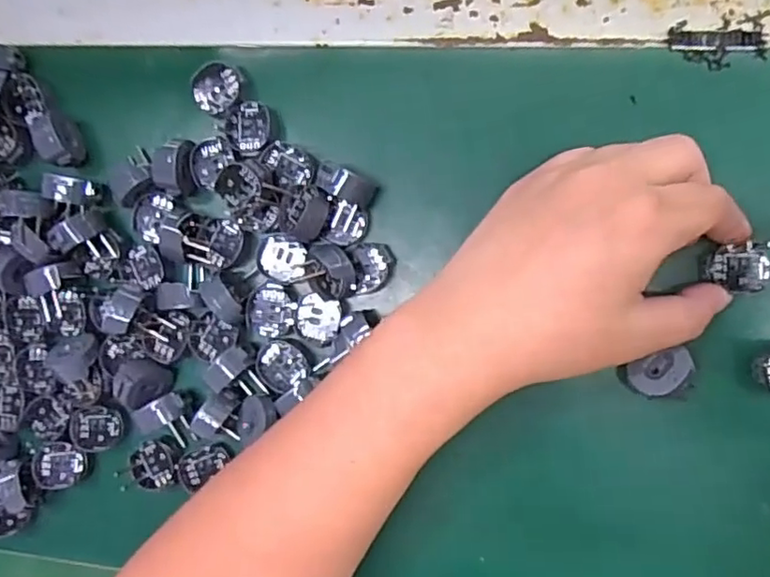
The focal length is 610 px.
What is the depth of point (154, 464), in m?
0.33
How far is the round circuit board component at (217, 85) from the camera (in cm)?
32.3
